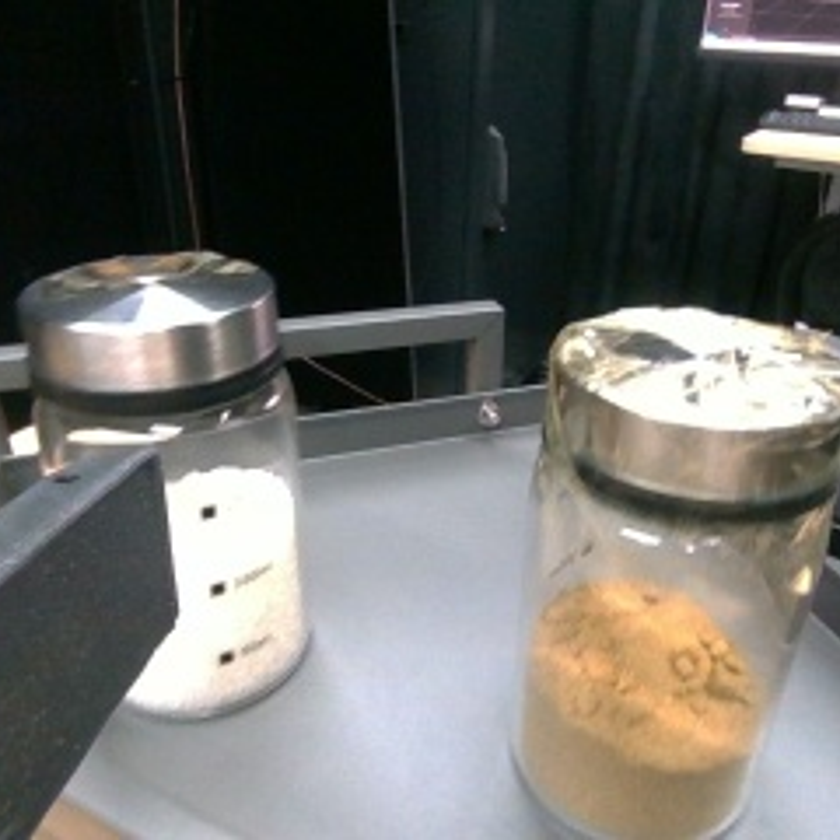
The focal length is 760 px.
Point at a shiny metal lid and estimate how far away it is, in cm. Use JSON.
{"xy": [141, 323], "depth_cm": 14.4}
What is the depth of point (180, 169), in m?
1.28
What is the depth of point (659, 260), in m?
2.27
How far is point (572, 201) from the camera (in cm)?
222.9
